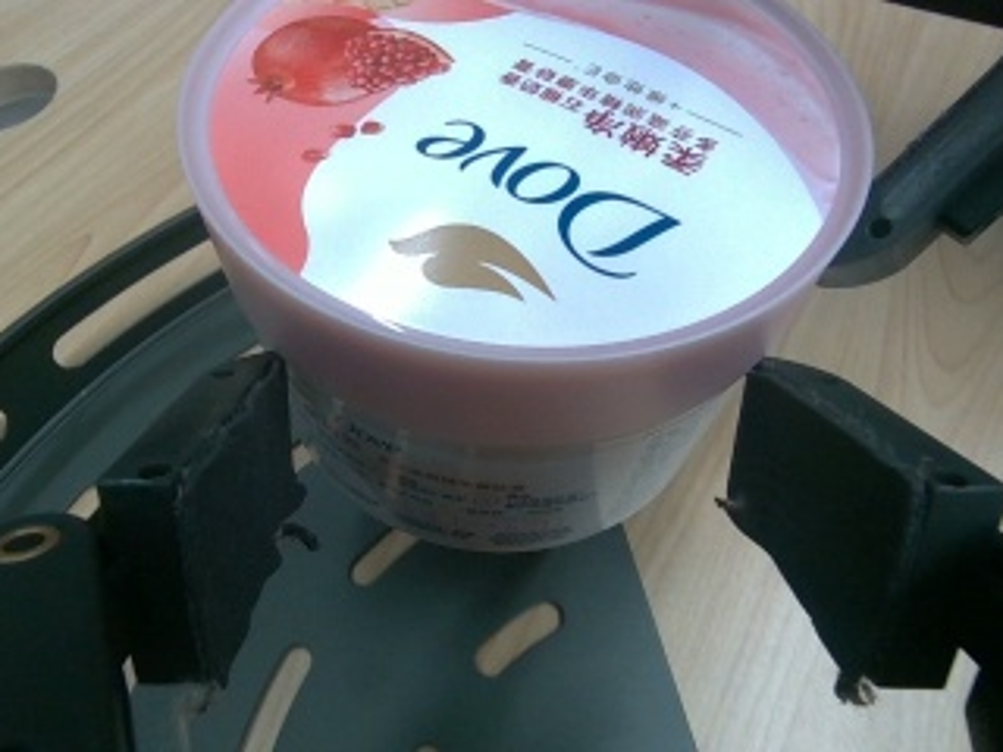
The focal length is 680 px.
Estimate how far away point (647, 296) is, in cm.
7.0
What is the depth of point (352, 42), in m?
0.090
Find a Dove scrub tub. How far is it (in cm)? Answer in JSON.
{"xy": [531, 192], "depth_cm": 7.7}
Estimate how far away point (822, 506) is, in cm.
7.2
